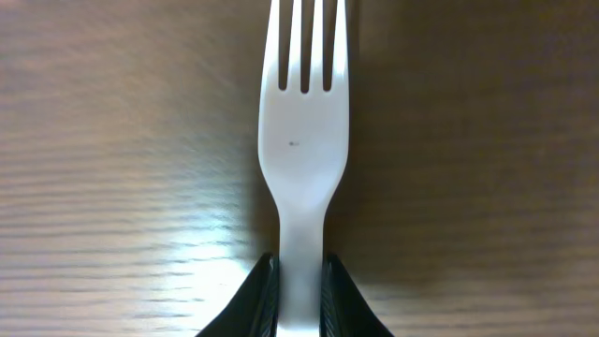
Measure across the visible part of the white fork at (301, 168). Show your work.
True size ≈ 2.4 cm
Edges: (261, 168), (343, 168)
Size in the image = 343 - 261 = 82 px
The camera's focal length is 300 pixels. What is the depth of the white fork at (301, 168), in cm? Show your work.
Distance = focal length × true size / size in the image = 300 × 2.4 / 82 = 8.8 cm
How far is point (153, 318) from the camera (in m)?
0.11
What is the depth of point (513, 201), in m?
0.09
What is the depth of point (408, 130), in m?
0.09
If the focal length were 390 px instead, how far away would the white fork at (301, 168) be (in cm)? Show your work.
Distance = focal length × true size / size in the image = 390 × 2.4 / 82 = 11.4 cm
